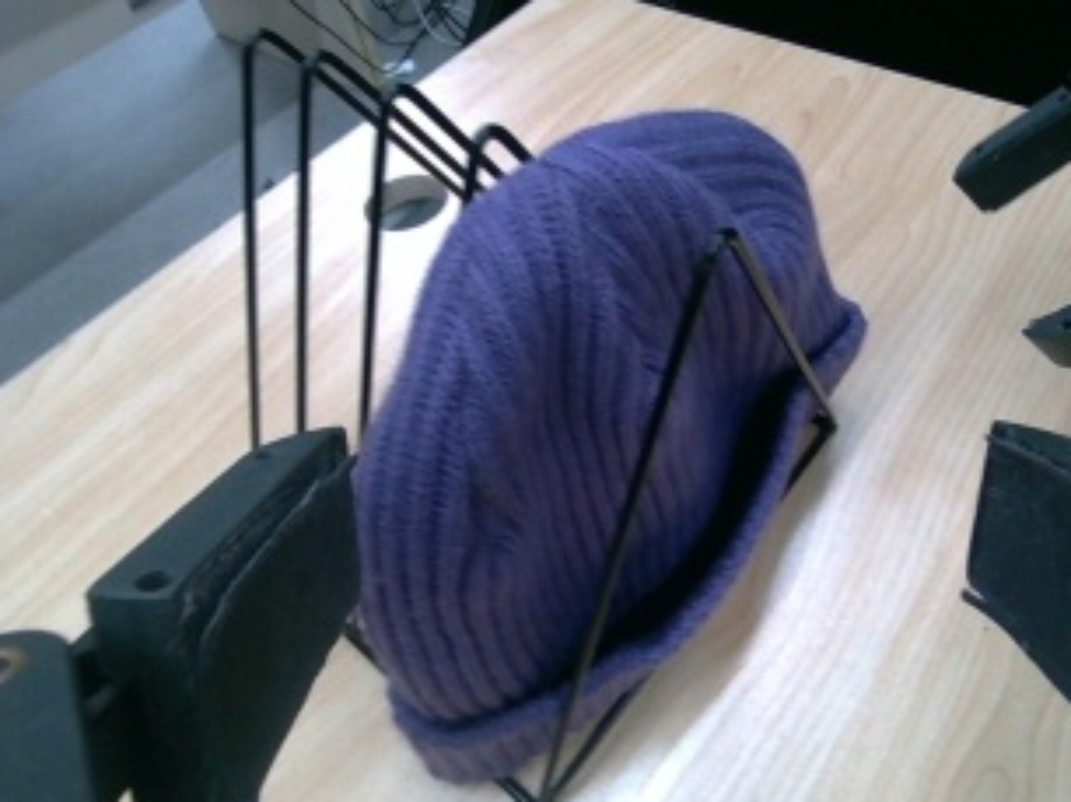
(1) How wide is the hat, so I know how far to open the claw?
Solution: 189 millimetres
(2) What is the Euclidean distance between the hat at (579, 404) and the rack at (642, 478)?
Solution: 21 millimetres
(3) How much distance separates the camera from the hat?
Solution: 167 millimetres
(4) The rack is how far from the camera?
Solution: 168 millimetres
